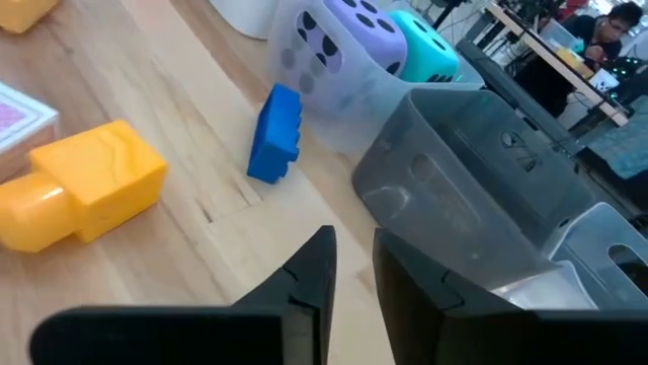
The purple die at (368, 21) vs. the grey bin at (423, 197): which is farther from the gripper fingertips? The purple die.
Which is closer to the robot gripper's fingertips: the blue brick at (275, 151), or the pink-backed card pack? The blue brick.
